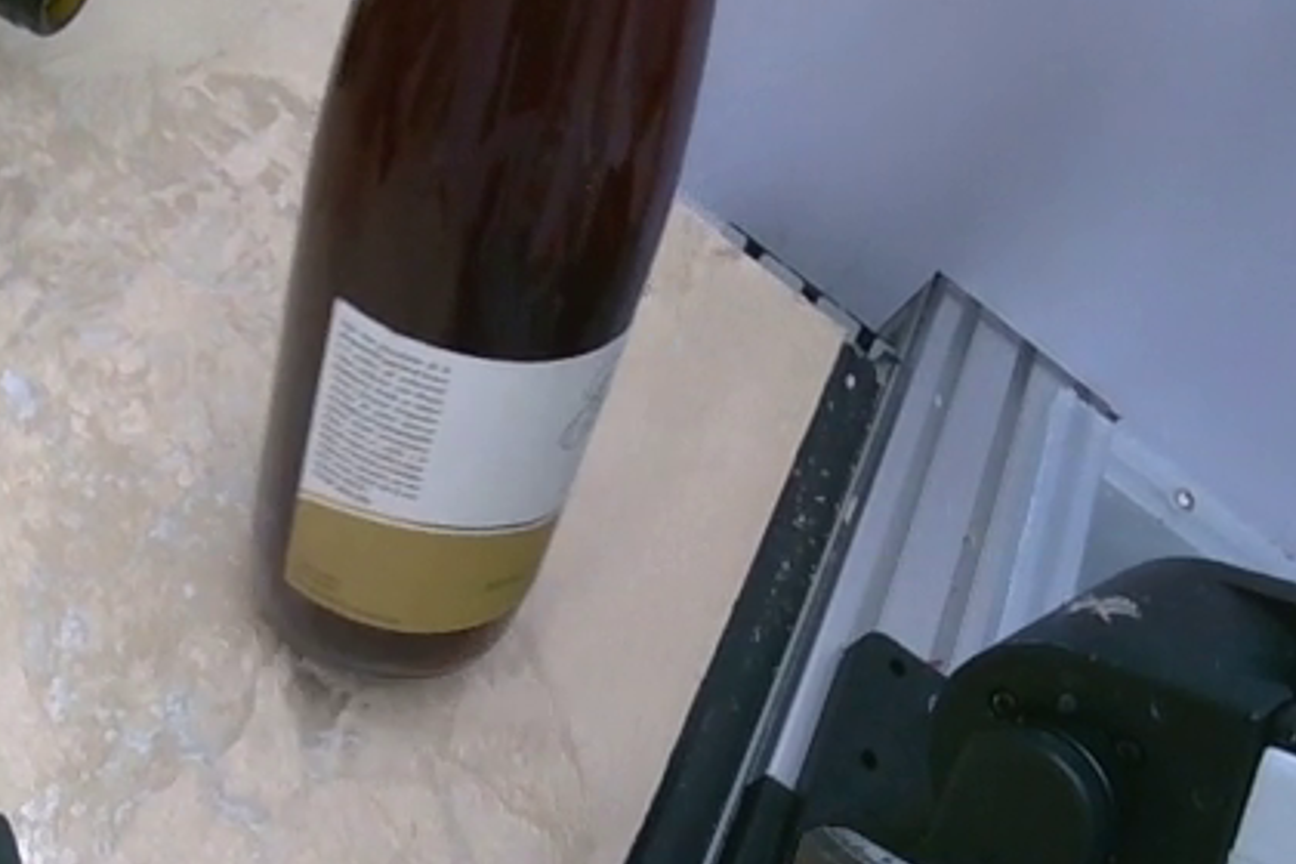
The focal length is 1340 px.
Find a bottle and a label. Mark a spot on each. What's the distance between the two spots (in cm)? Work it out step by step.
Bottle: pixel (510, 103), depth ≈ 23.4 cm
Label: pixel (445, 436), depth ≈ 28.6 cm
Difference across the image ≈ 5.3 cm
Depth difference = 28.6 − 23.4 = 5.2 cm
Straight-line distance = √(difference across the image² + depth difference²) = √(5.3² + 5.2²) = 7.4 cm
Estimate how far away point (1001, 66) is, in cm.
48.7
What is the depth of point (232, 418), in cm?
37.9
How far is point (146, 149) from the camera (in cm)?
41.1
